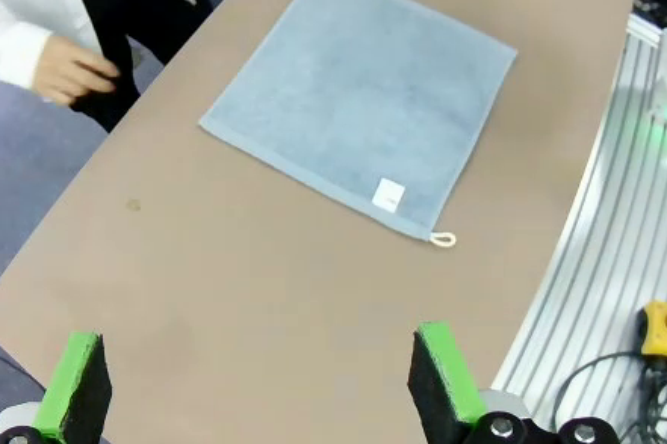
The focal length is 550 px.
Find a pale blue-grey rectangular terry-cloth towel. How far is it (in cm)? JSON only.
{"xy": [363, 97], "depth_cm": 73.5}
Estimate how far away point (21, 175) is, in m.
1.795
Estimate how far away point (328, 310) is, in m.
0.625
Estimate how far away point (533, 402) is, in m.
0.668
